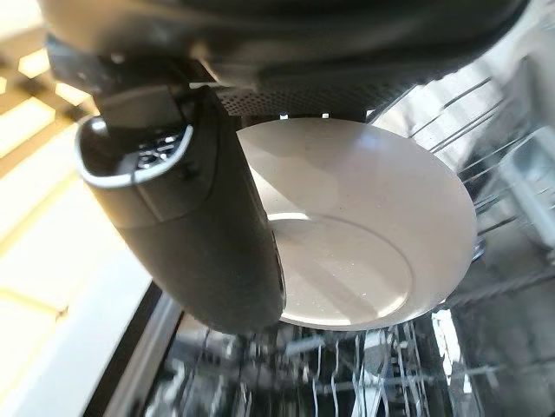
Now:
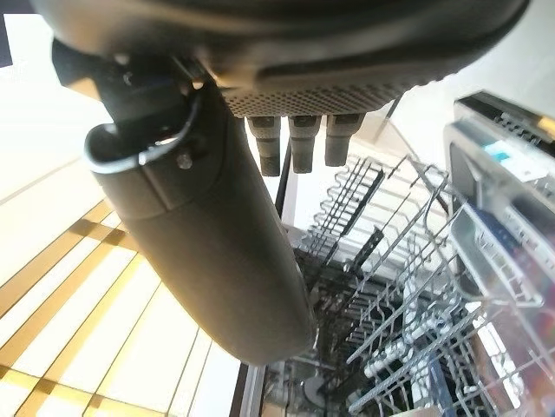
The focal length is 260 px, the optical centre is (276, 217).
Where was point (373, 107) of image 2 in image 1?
on the gripper
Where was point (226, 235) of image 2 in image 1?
on the gripper
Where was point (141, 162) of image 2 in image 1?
moved
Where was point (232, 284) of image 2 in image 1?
moved
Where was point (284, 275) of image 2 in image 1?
on the gripper
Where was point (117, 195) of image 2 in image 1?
on the gripper
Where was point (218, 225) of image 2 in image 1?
on the gripper
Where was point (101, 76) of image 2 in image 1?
on the gripper
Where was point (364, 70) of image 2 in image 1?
on the gripper
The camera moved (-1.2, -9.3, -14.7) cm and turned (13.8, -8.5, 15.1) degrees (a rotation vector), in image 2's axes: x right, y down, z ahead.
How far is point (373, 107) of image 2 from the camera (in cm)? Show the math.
In image 1: it moves with the camera, so can't triangulate
Depth by eye ≈ 8.4 cm
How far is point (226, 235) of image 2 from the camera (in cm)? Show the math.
In image 1: it moves with the camera, so can't triangulate
Depth by eye ≈ 6.3 cm
